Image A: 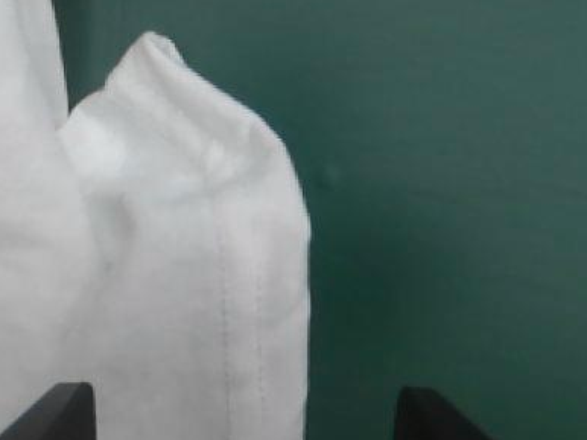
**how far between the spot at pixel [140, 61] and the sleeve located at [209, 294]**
54 millimeters

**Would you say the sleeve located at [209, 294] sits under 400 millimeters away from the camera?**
yes

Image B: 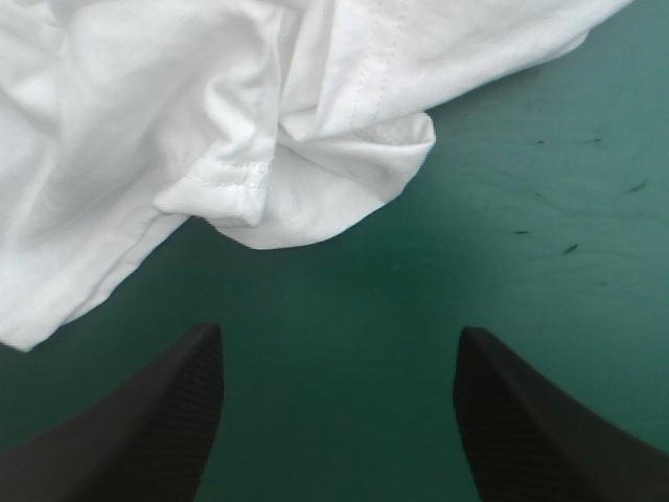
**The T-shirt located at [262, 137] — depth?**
163 millimeters

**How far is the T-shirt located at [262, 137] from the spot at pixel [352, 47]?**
39 millimeters

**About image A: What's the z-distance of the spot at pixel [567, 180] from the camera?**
176 millimeters

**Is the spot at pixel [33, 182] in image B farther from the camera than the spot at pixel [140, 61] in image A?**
yes

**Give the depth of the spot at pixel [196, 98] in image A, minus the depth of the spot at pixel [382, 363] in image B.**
-50 millimeters

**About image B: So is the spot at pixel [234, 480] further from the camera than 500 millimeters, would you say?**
no

